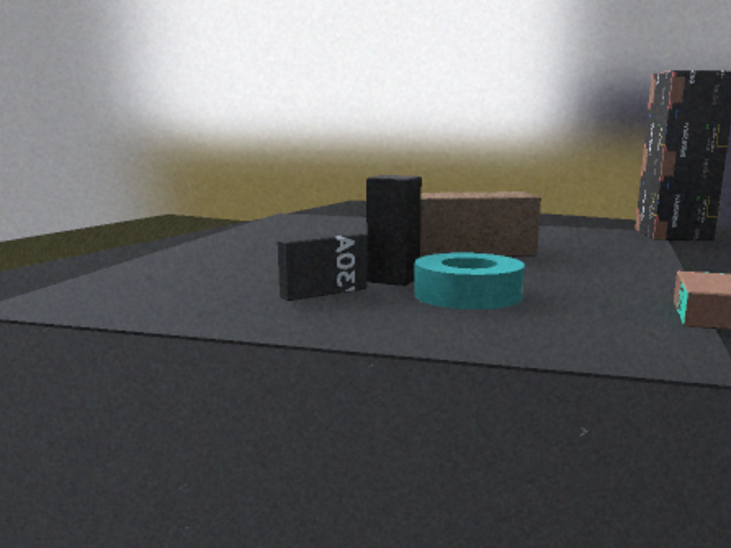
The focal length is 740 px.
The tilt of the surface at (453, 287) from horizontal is 90 degrees.
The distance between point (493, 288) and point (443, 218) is 6 in.
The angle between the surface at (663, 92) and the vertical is 1 degree.
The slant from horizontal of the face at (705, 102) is 90 degrees.
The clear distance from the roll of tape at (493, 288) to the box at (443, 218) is 3 in.
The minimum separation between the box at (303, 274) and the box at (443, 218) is 3 in.
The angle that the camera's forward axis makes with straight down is 78 degrees.
